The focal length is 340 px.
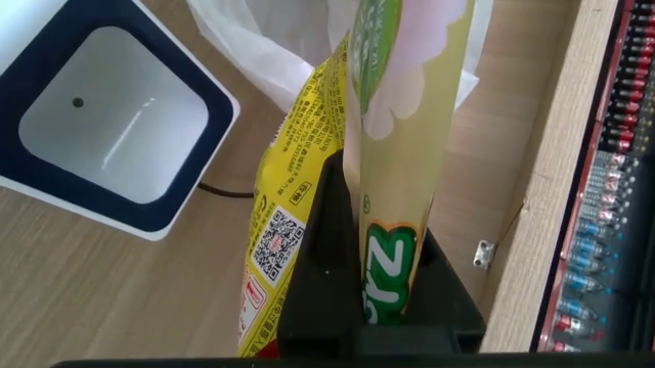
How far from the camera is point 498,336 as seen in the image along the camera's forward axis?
21.5cm

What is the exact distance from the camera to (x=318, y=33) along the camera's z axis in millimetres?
352

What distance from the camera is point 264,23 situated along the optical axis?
292 mm

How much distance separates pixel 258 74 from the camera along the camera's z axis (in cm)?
22.1

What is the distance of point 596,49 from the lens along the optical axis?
0.835ft

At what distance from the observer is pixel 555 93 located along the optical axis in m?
0.256

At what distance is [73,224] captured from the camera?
8.23 inches
